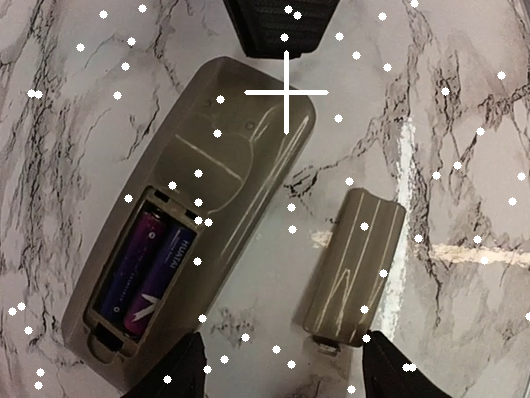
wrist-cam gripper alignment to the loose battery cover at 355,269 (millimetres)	right 25, up 18
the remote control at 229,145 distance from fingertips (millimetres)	69
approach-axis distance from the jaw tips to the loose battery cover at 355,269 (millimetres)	21
